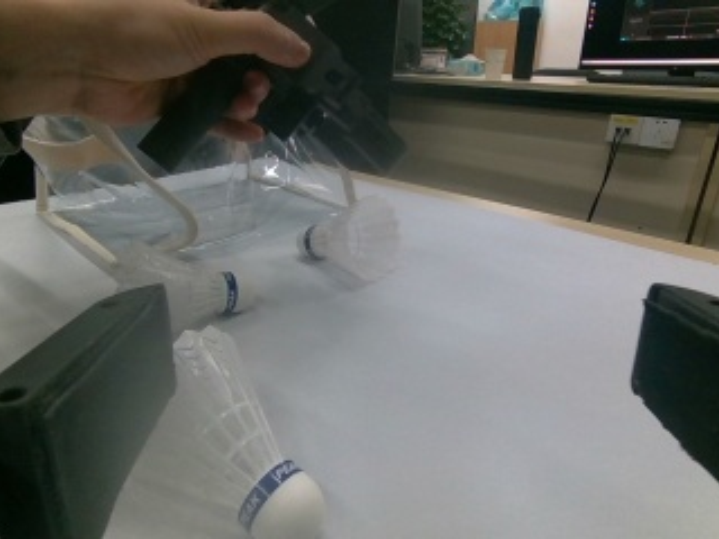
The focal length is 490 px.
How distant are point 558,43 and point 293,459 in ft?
6.453

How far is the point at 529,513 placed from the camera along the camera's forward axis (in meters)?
0.177

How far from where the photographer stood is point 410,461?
20.0 centimetres

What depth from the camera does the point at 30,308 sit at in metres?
0.316

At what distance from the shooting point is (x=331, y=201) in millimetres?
531

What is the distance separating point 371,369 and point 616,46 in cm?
174.8

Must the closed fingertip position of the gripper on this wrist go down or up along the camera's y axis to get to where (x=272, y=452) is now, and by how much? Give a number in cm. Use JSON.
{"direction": "down", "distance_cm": 5.7}

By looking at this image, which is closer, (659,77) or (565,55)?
(659,77)

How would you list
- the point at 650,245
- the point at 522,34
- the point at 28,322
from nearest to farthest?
1. the point at 28,322
2. the point at 650,245
3. the point at 522,34

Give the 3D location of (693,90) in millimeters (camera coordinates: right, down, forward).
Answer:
(833, -446, 1210)

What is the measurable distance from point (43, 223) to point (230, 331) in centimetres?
29.5

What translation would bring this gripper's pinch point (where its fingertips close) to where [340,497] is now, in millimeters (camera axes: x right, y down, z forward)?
(-16, 80, 72)

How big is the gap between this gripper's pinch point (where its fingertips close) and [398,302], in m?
0.217

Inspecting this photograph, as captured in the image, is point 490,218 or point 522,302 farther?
point 490,218

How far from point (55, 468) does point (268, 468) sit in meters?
0.116

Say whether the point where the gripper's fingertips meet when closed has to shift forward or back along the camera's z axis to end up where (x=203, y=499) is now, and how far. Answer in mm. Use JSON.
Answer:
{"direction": "forward", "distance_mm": 65}

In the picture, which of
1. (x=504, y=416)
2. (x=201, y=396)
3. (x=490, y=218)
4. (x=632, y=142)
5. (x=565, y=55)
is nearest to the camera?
(x=201, y=396)

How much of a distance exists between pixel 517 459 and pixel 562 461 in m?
0.018

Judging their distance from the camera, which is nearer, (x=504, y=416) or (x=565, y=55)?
(x=504, y=416)

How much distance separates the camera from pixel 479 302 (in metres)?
0.328

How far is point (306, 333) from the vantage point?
0.960 ft

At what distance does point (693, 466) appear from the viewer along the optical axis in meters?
0.196

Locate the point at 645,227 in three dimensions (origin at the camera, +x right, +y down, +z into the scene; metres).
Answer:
(0.817, -0.119, 1.387)

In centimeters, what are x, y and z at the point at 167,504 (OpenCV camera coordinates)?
(-7.1, 8.6, 17.9)

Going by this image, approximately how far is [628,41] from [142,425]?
1.896 metres

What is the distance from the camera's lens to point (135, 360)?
0.243ft

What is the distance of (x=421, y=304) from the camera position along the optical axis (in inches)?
12.83
